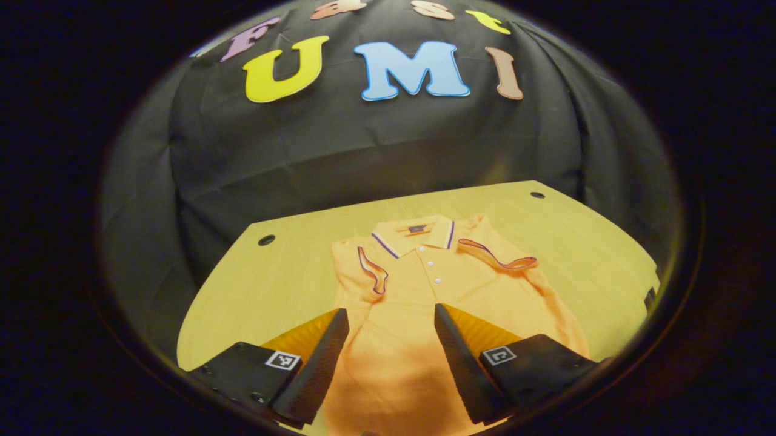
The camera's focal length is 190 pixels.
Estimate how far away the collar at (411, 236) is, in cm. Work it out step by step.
Actual size ≈ 15.7 cm
Edges: (378, 241), (453, 231)
Size in the image = √((453 - 378)² + (241 - 231)²) = 76 px
Depth = focal length × actual size / size in the image = 190 × 15.7 / 76 = 39.2 cm
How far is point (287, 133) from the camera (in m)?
0.515
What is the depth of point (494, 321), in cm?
19.1
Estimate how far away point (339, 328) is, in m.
0.114
